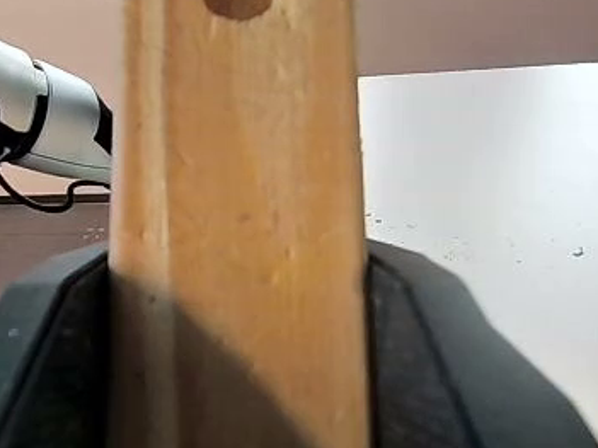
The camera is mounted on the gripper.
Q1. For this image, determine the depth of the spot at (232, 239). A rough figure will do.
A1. ~3in

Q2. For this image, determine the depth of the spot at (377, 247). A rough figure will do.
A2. ~3in

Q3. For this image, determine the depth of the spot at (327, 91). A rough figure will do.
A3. ~3in

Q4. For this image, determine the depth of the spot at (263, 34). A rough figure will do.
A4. ~3in

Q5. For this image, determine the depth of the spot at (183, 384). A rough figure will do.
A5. ~3in

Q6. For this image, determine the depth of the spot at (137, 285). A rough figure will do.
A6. ~3in

